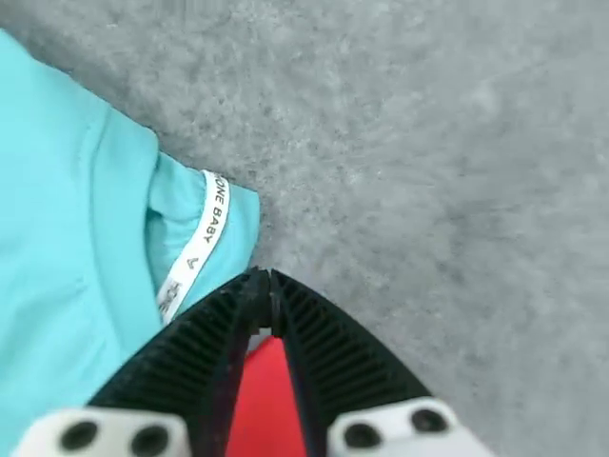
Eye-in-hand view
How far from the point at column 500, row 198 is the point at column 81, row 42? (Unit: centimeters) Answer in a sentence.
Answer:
The straight-line distance between the point at column 81, row 42 and the point at column 500, row 198 is 20 cm.
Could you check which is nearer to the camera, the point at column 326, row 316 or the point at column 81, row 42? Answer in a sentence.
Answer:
Comparing how far the point at column 326, row 316 and the point at column 81, row 42 are from the camera, the nearer is the point at column 326, row 316.
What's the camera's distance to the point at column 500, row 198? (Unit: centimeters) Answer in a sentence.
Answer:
Measured from the camera, the point at column 500, row 198 is 22 cm away.
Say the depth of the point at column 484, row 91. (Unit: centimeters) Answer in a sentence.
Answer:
In this image, the depth of the point at column 484, row 91 is roughly 20 cm.
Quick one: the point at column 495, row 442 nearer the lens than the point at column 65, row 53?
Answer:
No
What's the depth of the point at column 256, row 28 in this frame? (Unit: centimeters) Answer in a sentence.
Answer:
The point at column 256, row 28 sits 17 cm from the camera.
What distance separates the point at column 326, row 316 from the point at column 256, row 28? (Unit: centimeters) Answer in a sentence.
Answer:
Going straight from the point at column 326, row 316 to the point at column 256, row 28 covers 12 cm.
